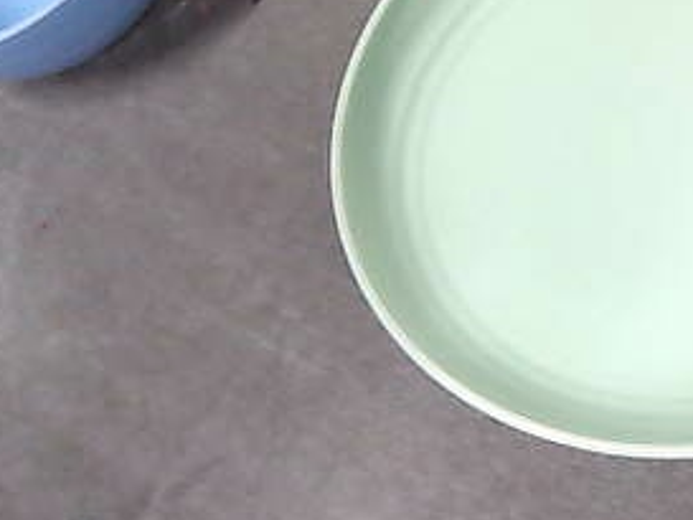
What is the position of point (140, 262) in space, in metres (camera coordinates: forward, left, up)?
(0.385, 0.068, -0.001)

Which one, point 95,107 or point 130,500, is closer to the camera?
point 130,500

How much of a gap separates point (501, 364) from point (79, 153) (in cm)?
17.9

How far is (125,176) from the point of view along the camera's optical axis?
0.402 m

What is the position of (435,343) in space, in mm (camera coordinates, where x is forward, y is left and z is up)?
(321, -25, -24)

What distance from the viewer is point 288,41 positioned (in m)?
0.401

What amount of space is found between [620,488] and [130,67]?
0.233 meters

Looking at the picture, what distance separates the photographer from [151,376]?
36.7 cm

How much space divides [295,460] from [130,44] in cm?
17.6

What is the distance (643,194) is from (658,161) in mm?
11

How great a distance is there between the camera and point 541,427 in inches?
11.66

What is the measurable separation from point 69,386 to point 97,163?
82 mm

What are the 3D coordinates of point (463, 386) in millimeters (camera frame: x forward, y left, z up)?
(306, -31, -34)

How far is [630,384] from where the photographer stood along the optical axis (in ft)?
1.010

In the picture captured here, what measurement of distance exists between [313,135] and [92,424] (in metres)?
0.118

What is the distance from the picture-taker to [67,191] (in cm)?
40.8

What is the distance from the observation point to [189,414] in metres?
0.357

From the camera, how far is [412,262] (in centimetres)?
34.0

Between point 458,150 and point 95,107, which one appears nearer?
point 458,150

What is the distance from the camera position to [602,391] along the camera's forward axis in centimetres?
30.9
